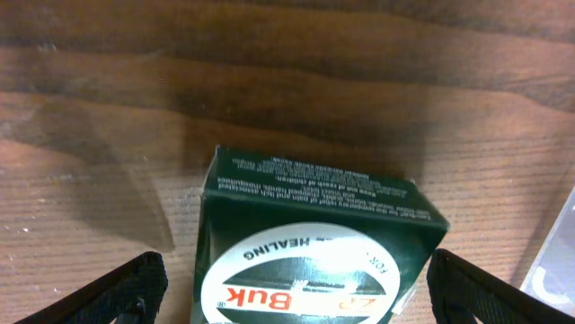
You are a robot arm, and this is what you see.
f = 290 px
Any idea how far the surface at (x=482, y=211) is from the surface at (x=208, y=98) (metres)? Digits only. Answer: 0.103
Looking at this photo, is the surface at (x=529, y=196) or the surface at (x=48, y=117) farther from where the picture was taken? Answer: surface at (x=529, y=196)
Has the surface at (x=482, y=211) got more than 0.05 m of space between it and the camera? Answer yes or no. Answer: yes
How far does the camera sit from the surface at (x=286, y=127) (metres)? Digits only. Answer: 0.086
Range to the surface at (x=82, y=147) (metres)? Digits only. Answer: 0.084
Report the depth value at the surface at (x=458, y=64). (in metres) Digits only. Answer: 0.081
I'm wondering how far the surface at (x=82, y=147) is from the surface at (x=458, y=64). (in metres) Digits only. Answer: 0.110
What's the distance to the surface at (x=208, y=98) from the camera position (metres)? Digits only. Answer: 0.080
